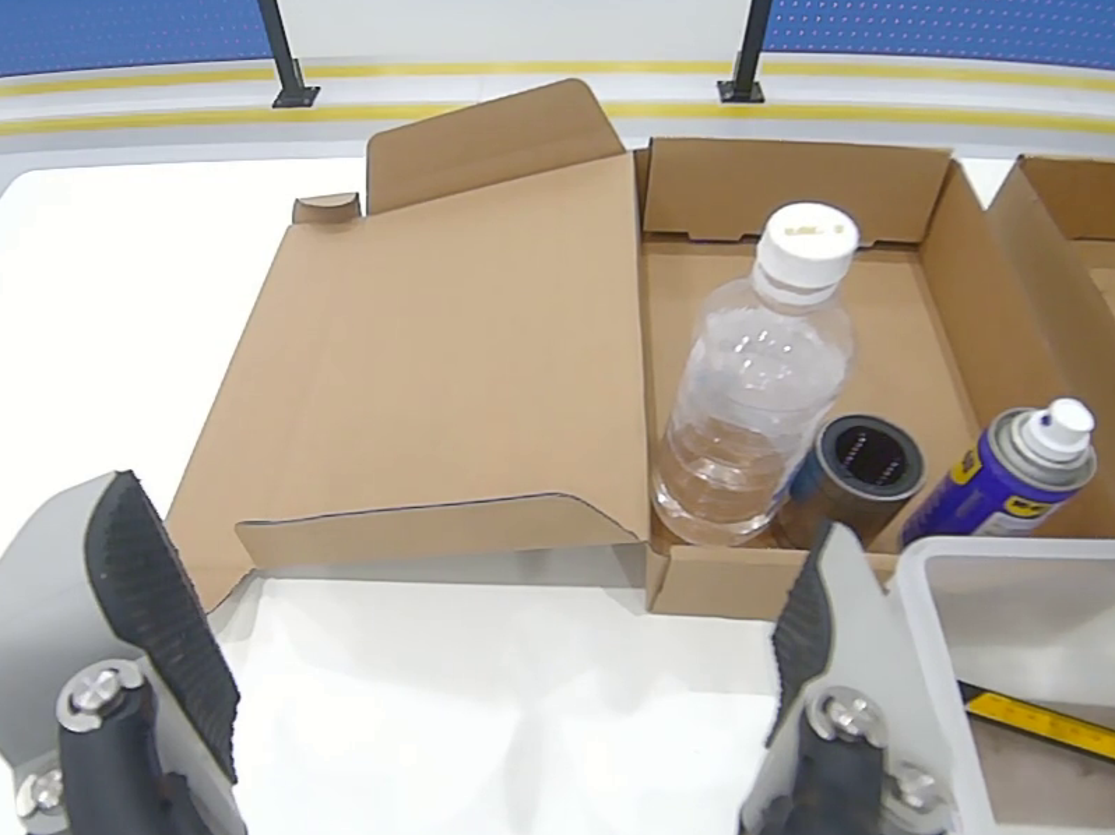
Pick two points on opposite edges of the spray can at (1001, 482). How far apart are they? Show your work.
Real size ≈ 4.5 cm
Edge pixels: (970, 451), (1043, 524)
Apparent size = √((1043 - 970)² + (524 - 451)²) = 103 px
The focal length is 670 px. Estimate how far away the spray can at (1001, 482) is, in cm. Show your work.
Depth = focal length × real size / apparent size = 670 × 4.5 / 103 = 29.3 cm
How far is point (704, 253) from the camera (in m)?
0.490
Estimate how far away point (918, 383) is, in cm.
41.8
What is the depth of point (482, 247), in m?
0.446
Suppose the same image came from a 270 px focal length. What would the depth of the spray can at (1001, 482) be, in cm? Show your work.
Depth = focal length × real size / apparent size = 270 × 4.5 / 103 = 11.8 cm
